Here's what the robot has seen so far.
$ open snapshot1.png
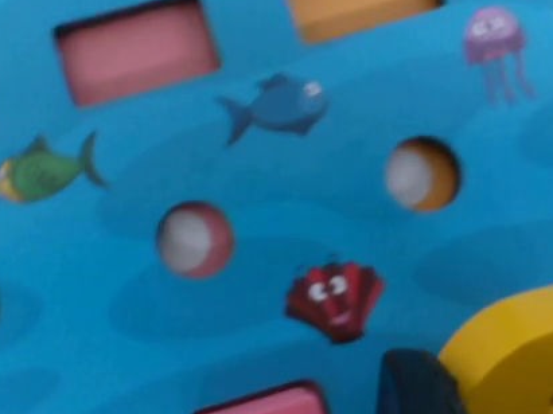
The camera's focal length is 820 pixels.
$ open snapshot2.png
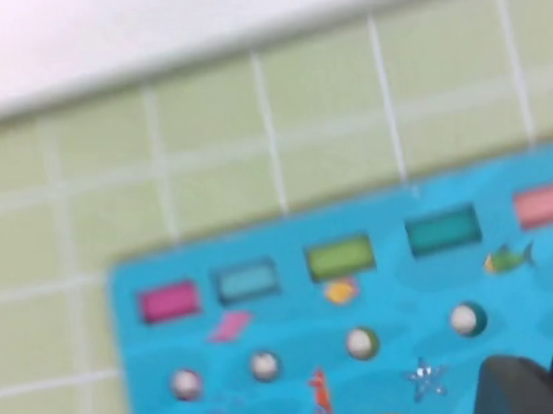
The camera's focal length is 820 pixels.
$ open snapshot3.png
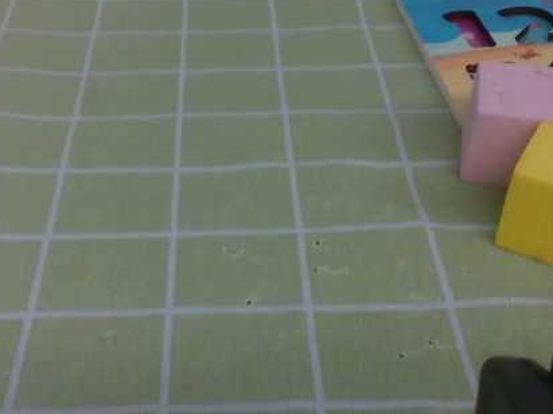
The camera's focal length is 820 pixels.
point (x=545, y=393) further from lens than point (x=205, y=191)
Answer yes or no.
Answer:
no
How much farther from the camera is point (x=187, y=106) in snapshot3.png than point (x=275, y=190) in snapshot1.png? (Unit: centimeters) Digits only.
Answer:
25.8
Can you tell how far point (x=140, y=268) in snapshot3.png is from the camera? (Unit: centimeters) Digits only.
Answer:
30.2
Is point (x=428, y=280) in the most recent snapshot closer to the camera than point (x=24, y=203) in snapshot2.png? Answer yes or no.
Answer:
yes
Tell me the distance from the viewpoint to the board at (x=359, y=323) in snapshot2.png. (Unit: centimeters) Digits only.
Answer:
31.9
